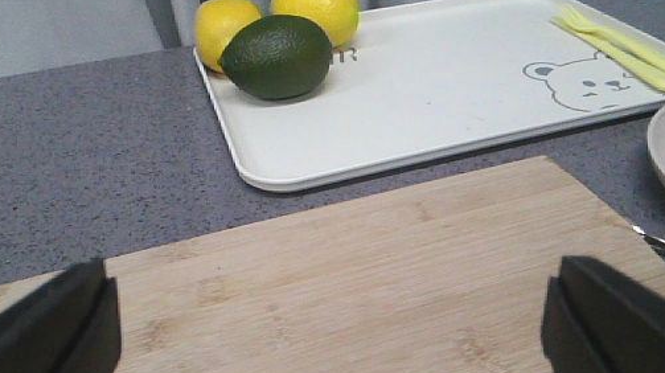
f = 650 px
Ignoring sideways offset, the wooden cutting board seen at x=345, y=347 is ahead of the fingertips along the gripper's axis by 13.8 centimeters.
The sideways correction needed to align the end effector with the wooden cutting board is 0.9 centimeters to the right.
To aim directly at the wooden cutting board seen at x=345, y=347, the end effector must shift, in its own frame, down.
